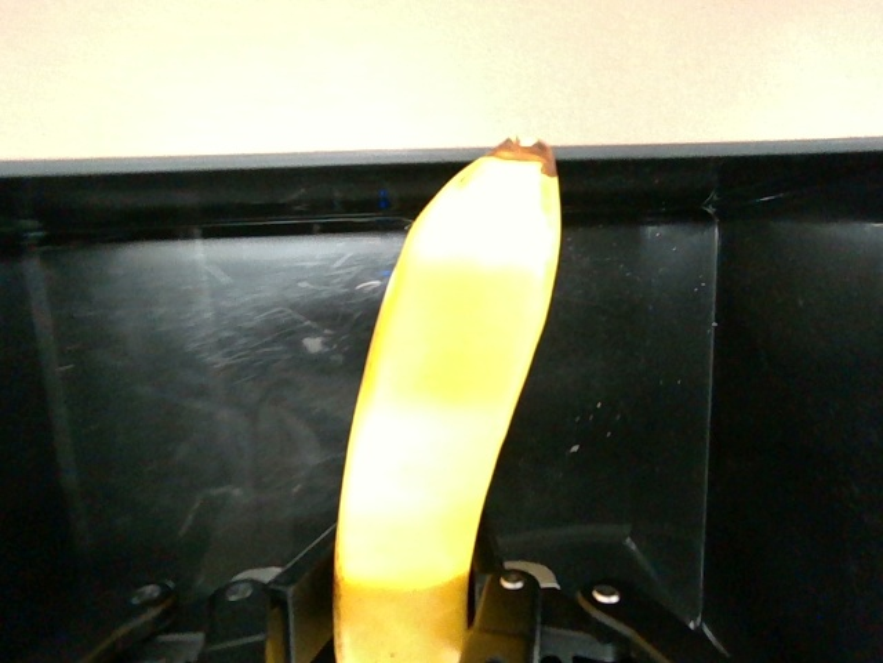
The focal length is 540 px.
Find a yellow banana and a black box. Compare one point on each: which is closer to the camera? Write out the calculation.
Yellow banana: at (442, 413), depth ~ 11.6 cm
Black box: at (209, 373), depth ~ 23.6 cm
Depths: 11.6 < 23.6
Closer: yellow banana
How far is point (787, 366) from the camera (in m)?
0.217
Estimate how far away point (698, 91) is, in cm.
23.5
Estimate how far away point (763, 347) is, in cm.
22.9
